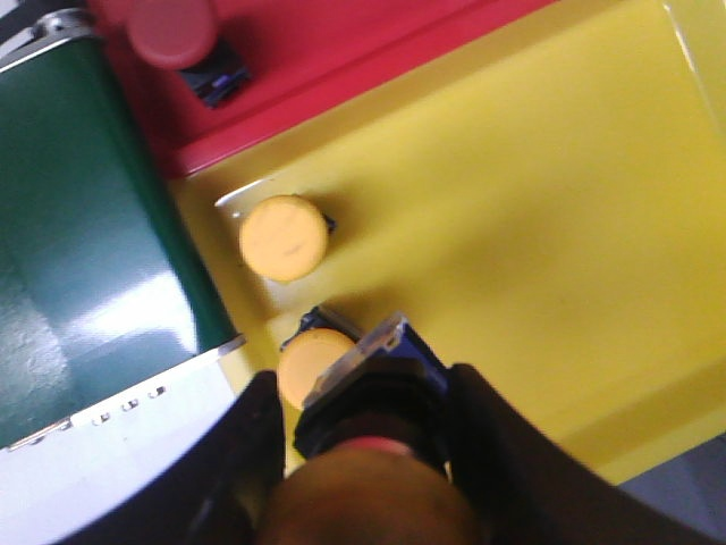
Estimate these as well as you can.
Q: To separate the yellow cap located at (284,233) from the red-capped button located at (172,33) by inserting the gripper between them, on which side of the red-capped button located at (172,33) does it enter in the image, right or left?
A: right
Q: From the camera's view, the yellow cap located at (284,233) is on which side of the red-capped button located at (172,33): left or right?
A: right
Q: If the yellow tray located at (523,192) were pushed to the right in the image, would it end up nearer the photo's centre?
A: no
